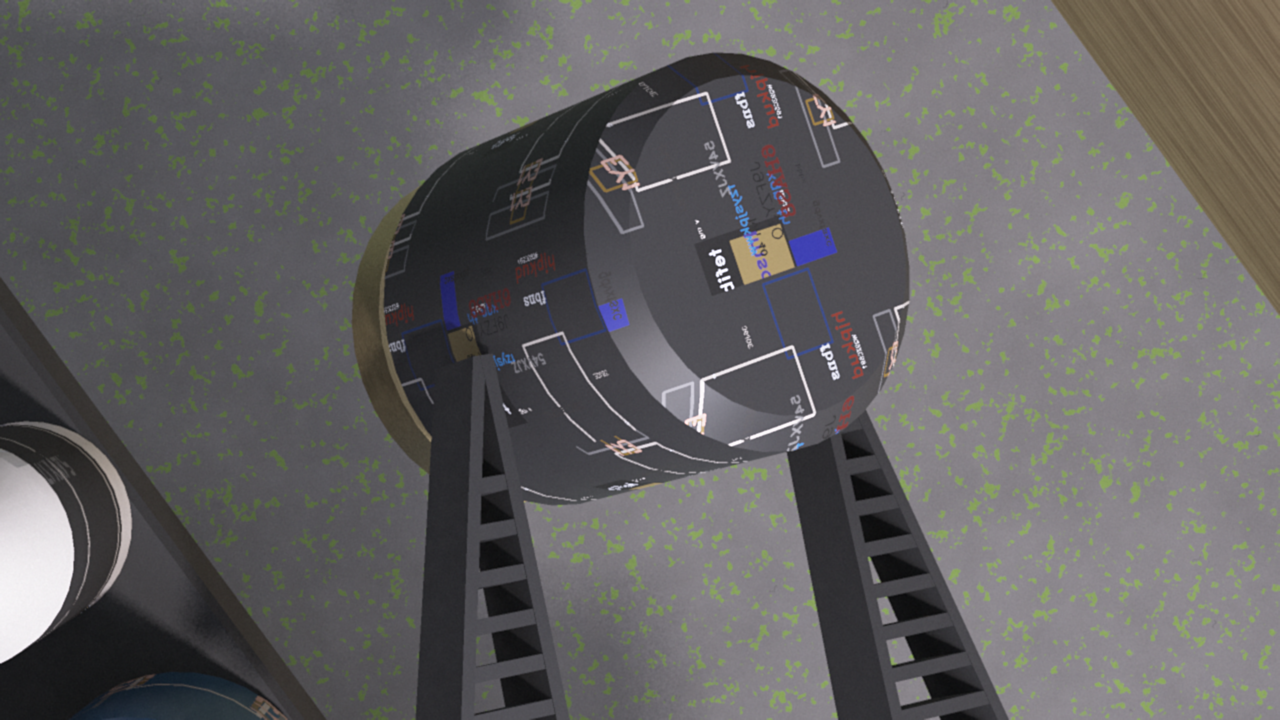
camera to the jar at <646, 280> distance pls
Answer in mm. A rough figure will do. ~621 millimeters.
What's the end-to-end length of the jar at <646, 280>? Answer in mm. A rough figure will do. ~117 millimeters.
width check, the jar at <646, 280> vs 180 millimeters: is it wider No.
